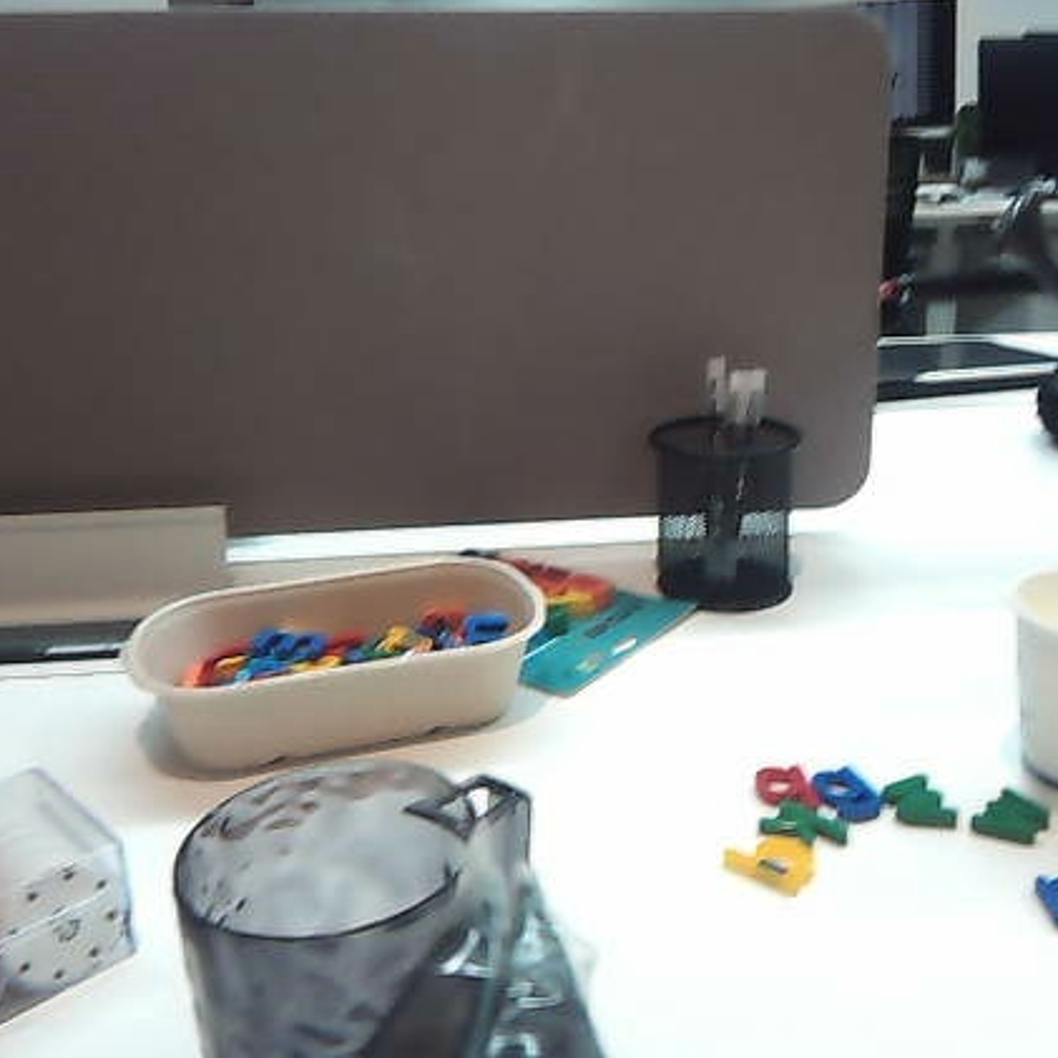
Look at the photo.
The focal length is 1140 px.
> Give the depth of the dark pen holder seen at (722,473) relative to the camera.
64.6 cm
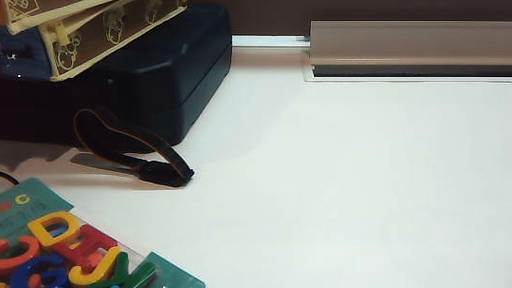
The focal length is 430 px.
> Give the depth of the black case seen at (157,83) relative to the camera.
40.6 cm
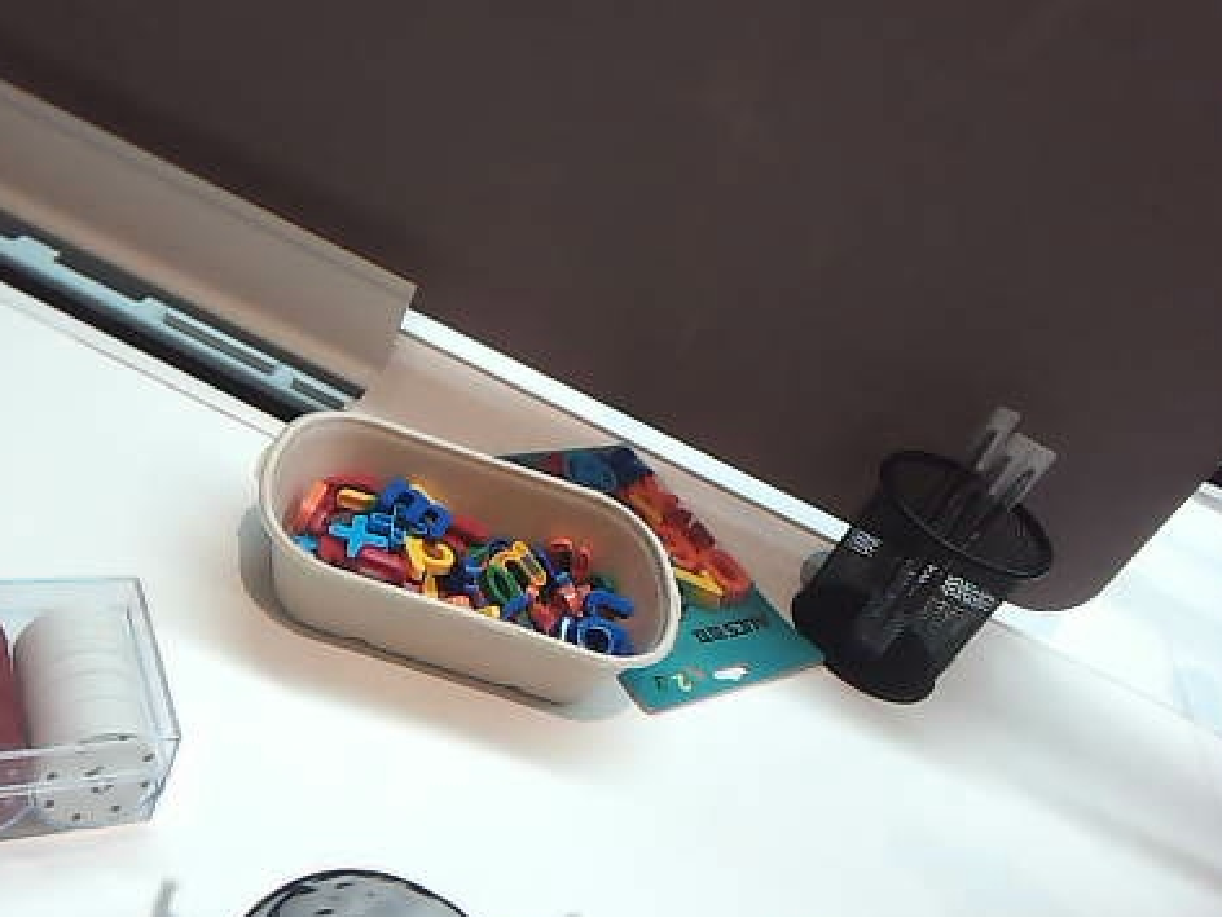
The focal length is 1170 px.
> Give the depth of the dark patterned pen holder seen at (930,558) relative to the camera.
56.4 cm
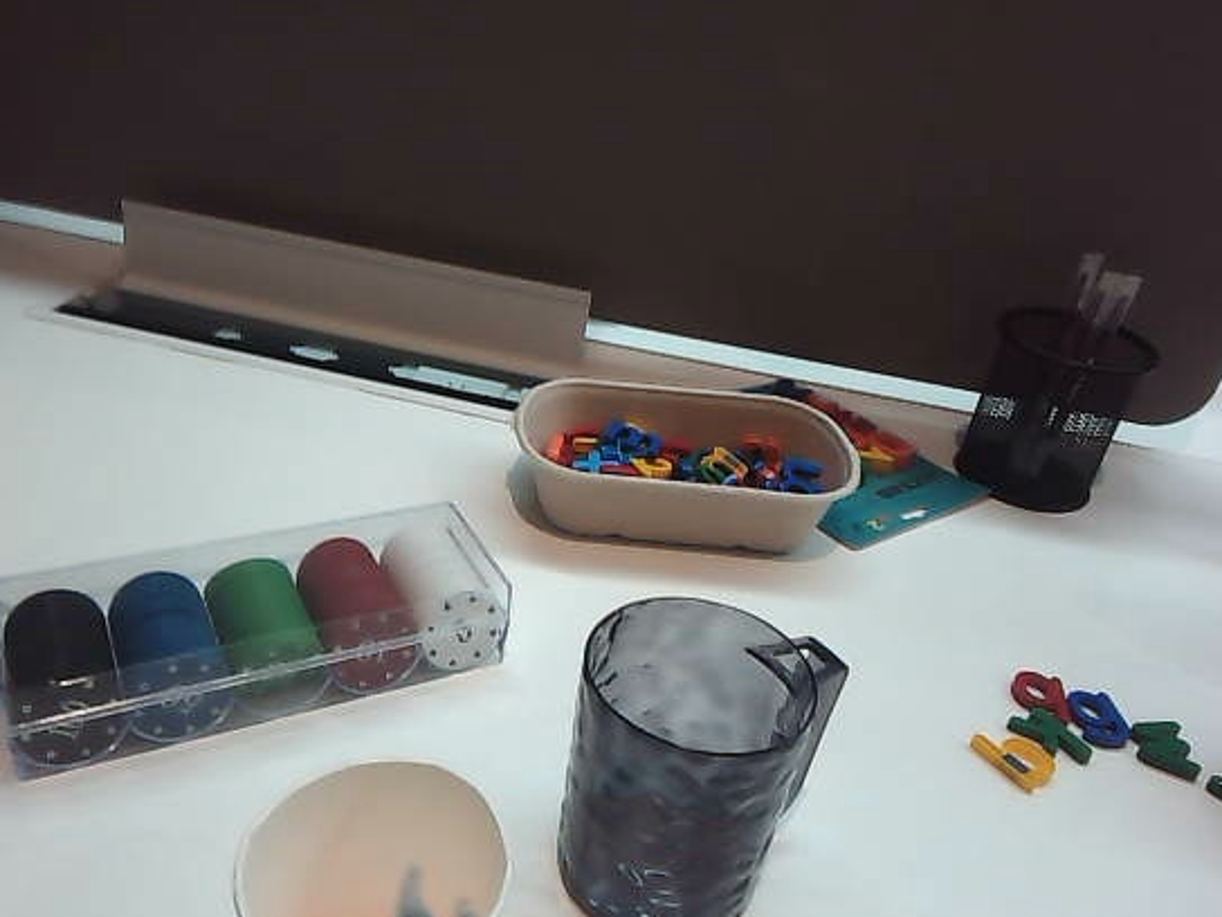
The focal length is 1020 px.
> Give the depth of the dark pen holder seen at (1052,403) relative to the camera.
60.6 cm
